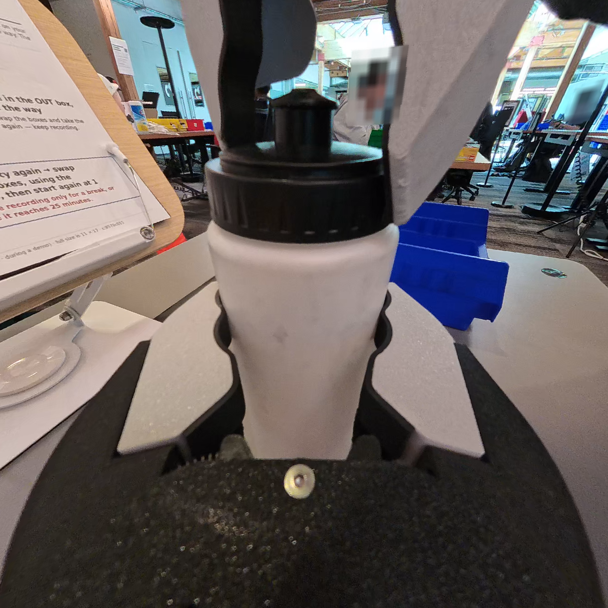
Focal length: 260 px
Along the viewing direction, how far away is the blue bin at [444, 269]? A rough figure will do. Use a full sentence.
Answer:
Looking through the camera, the blue bin at [444, 269] is about 28cm away.
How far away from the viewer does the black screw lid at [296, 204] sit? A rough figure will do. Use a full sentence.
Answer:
Relative to the camera, the black screw lid at [296, 204] sits at a depth of 7cm.
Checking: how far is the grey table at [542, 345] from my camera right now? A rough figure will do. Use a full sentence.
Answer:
The camera is separated from the grey table at [542, 345] by 30cm.
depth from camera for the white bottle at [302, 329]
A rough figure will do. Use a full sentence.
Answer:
The camera is separated from the white bottle at [302, 329] by 9cm.
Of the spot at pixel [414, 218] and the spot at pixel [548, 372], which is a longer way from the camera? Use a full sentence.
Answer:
Between the spot at pixel [414, 218] and the spot at pixel [548, 372], the more distant from the lens is the spot at pixel [414, 218].
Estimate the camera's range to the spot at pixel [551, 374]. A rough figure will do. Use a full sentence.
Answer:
By my estimate, the spot at pixel [551, 374] is 27cm from the camera.
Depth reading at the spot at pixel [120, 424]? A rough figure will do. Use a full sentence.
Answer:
The picture puts the spot at pixel [120, 424] at a depth of 6cm.
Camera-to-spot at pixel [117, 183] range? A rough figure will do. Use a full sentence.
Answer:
The camera's distance to the spot at pixel [117, 183] comes out to 23cm.
